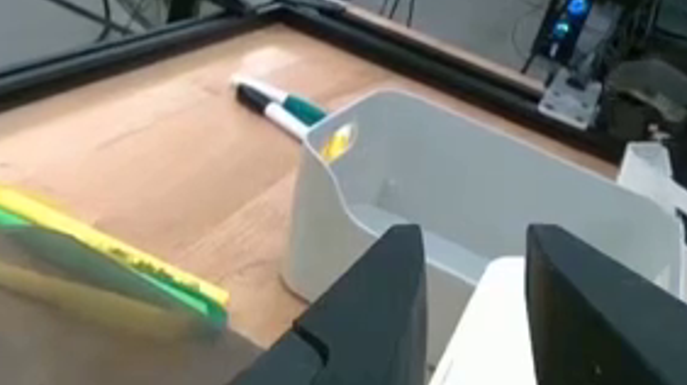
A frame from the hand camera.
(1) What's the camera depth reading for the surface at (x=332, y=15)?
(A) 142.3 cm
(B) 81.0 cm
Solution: (B) 81.0 cm
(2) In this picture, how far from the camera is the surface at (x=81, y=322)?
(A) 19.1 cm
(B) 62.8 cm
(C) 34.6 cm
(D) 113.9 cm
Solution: (C) 34.6 cm
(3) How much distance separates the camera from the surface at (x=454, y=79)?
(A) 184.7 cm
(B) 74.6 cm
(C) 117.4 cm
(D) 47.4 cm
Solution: (B) 74.6 cm
